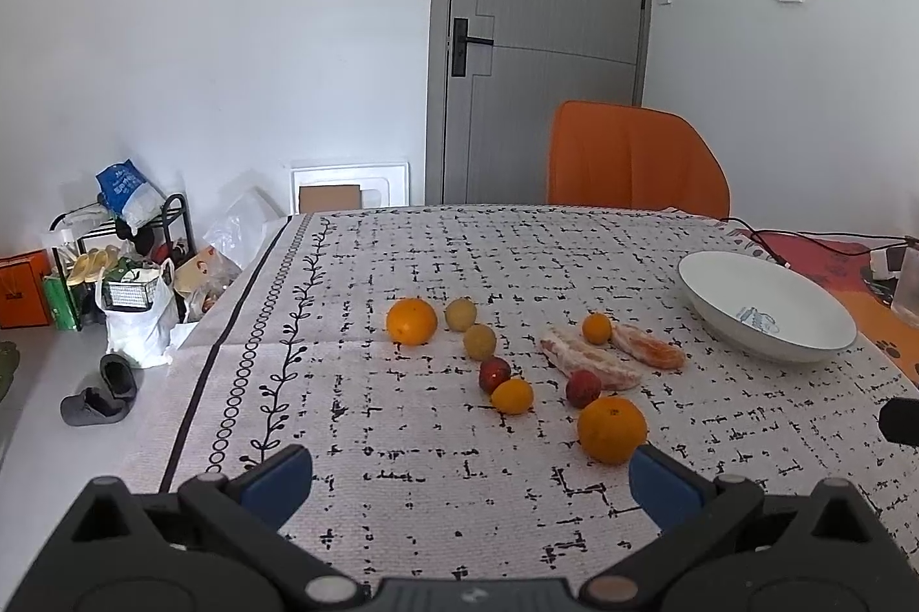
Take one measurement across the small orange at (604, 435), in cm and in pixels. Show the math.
Real size ≈ 3.9 cm
Edge pixels: (589, 453), (632, 403)
Size in the image = √((632 − 589)² + (453 − 403)²) = 66 px
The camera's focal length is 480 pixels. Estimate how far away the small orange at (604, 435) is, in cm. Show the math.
Distance from the camera = focal length × real size / size in the image = 480 × 3.9 / 66 = 28.4 cm
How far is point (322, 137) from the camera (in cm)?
166.6
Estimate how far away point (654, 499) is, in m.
0.112
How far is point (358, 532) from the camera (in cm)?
22.5
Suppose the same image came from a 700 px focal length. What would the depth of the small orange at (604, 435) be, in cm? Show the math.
Distance from the camera = focal length × real size / size in the image = 700 × 3.9 / 66 = 41.4 cm
